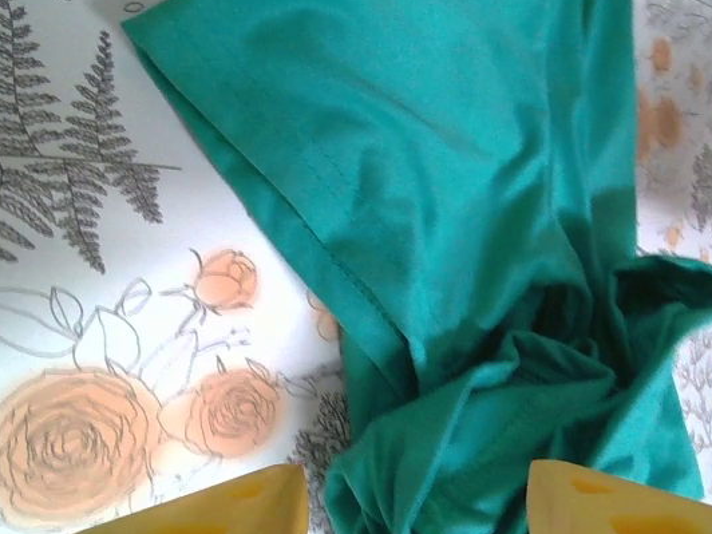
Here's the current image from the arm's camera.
Measured along the approach axis, the fingertips are short of the teal t-shirt near (458,415) by 57mm.
Relative to the gripper, the teal t-shirt near (458,415) is on the right.
